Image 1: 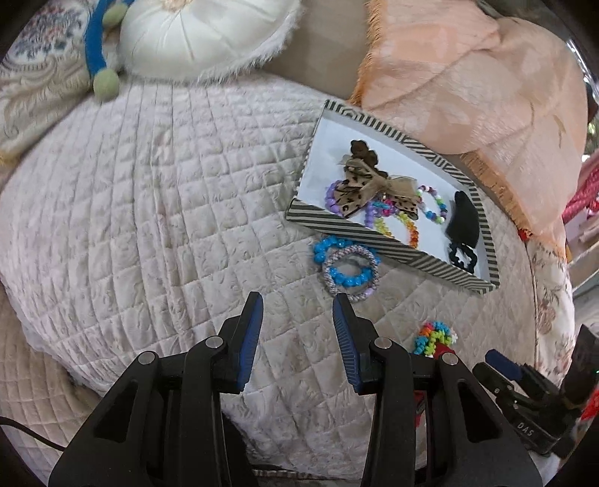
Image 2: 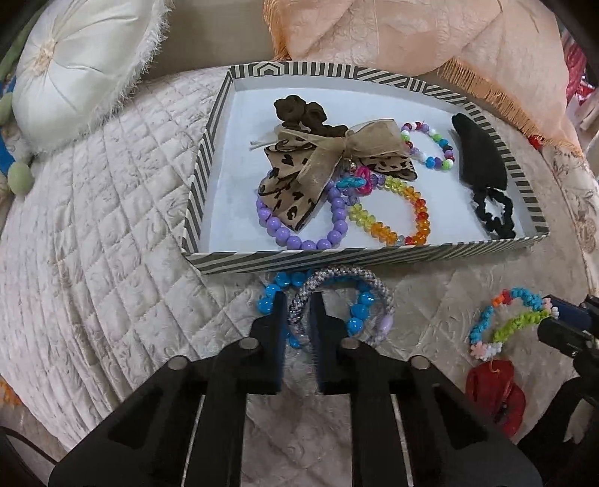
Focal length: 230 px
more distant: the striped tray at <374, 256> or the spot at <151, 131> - The spot at <151, 131>.
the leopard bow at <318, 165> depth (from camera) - 14 centimetres.
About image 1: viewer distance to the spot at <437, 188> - 34 centimetres.
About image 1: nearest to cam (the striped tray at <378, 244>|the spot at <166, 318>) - The spot at <166, 318>.
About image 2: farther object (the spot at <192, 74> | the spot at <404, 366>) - The spot at <192, 74>.
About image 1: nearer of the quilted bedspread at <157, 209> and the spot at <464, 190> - The quilted bedspread at <157, 209>.
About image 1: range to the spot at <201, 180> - 23 centimetres.
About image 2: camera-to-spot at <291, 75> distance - 21 centimetres.
